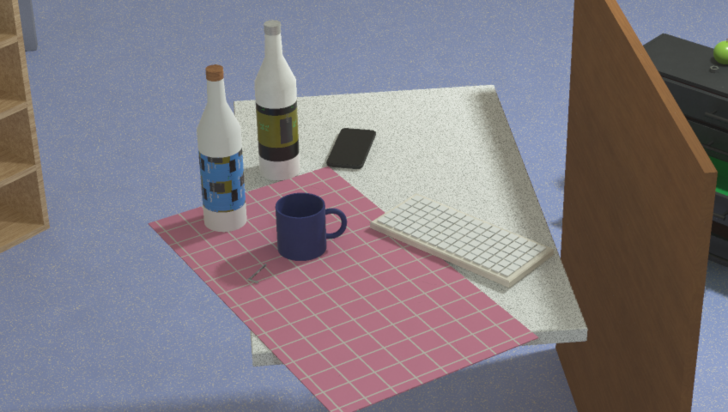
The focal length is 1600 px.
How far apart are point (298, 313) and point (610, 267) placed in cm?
75.0

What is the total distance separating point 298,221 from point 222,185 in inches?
6.55

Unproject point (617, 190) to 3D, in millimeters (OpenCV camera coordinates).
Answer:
(471, -28, 2964)

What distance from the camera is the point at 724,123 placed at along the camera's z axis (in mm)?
3770

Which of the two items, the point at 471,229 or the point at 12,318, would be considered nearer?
the point at 471,229

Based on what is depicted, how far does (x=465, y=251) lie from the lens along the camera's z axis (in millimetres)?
2709

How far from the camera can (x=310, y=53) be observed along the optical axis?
5.025 metres

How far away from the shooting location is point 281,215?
106.07 inches

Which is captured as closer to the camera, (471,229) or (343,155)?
(471,229)

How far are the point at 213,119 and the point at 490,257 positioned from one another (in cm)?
52.5

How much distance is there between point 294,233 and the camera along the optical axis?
2.697 meters

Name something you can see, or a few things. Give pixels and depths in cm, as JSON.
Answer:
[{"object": "mug", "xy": [304, 226], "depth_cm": 268.9}, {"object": "keyboard", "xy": [463, 239], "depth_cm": 274.1}]

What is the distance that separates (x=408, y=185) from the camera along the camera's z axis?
9.644 ft

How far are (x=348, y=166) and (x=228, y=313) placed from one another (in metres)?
0.931

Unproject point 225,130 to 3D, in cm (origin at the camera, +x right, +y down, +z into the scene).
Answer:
(-23.6, -12.8, 271.5)

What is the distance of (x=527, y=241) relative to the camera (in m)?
2.737

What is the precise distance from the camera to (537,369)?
141.65 inches

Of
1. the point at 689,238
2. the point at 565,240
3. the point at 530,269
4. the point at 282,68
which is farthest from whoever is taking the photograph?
the point at 565,240
